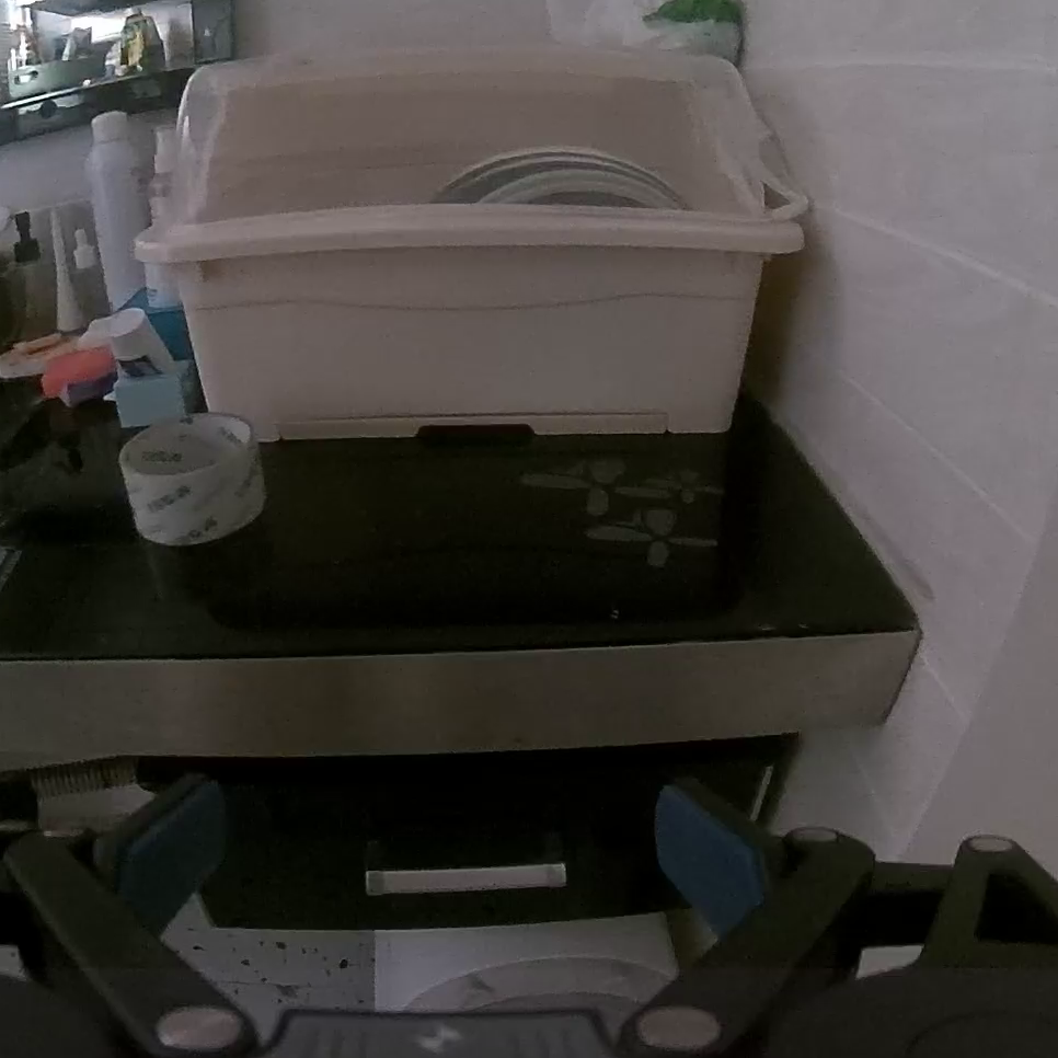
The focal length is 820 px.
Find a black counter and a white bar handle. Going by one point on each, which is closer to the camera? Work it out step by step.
Black counter: pixel (829, 570), depth ≈ 41.7 cm
White bar handle: pixel (464, 881), depth ≈ 54.8 cm
Comparison: 41.7 < 54.8
Closer: black counter
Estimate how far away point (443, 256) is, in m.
0.460
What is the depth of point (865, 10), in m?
0.336
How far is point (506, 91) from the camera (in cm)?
53.0
